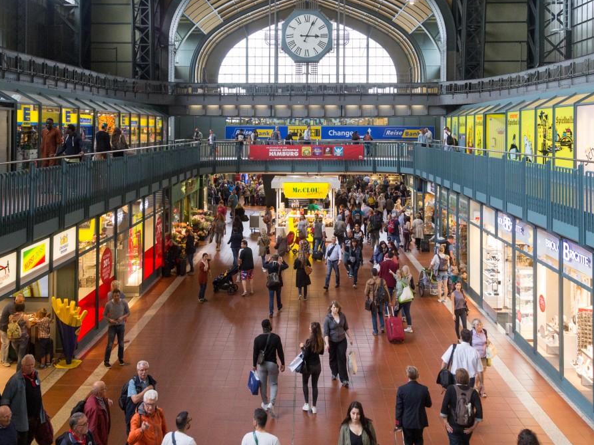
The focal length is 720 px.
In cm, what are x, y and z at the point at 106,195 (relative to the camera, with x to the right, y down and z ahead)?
(-395, -55, 1489)

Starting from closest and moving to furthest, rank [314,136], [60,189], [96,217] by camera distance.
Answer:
[60,189], [96,217], [314,136]

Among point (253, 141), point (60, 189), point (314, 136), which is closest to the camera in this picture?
point (60, 189)

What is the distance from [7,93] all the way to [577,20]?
24.2 meters

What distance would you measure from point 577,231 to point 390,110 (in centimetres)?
2752

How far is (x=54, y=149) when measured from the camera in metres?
13.1

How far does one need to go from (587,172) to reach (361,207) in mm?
22346

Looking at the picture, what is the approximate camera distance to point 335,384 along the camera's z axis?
12283 millimetres

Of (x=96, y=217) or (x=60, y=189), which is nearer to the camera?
(x=60, y=189)

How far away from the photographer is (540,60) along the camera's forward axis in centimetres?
3245

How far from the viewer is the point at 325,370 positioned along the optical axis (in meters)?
13.2

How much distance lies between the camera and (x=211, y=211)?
38950mm

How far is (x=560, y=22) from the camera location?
32079 millimetres

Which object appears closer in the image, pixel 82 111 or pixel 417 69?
pixel 82 111

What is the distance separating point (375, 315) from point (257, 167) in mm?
17808

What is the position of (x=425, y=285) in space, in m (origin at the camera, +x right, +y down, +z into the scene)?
(3.52, 1.74, 19.71)

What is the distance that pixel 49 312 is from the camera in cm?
1317

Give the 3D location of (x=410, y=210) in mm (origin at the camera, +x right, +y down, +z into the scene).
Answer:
(5259, -557, 33137)

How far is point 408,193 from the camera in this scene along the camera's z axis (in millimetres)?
35954

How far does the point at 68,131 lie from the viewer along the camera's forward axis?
1304 cm

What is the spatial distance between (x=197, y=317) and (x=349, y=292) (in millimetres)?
4827

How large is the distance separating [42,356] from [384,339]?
6.75 meters

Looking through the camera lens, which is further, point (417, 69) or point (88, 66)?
point (417, 69)
